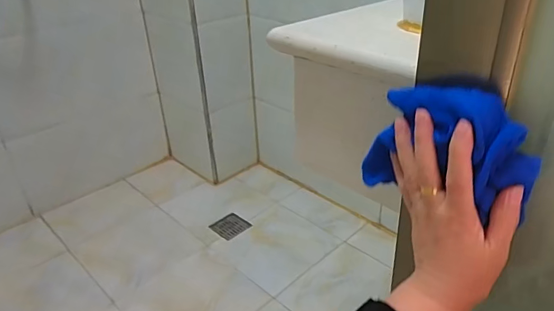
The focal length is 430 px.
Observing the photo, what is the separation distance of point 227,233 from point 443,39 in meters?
1.223

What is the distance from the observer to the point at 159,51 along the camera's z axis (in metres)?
1.756

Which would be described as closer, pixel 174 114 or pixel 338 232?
pixel 338 232

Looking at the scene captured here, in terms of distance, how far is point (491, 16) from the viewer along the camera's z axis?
11.52 inches

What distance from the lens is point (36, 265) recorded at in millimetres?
1341

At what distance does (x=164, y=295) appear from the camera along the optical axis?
1.220m

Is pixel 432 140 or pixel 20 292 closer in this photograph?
pixel 432 140

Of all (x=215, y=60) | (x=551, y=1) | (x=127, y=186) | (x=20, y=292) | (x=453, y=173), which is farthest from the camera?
(x=127, y=186)

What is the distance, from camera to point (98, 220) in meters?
1.578

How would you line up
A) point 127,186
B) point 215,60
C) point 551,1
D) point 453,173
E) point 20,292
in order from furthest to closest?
1. point 127,186
2. point 215,60
3. point 20,292
4. point 453,173
5. point 551,1

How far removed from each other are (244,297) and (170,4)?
44.84 inches

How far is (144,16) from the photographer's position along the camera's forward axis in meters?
1.653

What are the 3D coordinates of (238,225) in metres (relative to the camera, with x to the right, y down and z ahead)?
(-0.129, 0.244, 1.489)

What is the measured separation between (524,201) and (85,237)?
146.6 centimetres

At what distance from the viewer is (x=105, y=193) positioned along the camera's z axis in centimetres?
174.4

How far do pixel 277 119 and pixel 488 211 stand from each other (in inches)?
57.41

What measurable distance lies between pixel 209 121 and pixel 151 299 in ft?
2.183

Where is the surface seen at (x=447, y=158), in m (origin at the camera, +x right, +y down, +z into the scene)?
(0.127, 0.003, 0.309)

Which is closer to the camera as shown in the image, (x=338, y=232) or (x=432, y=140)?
(x=432, y=140)

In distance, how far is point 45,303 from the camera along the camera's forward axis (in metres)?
1.253

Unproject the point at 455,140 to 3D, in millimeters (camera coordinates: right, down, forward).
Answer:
(130, -11, 302)

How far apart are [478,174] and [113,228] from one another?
1467 millimetres

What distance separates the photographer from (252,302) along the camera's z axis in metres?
1.159
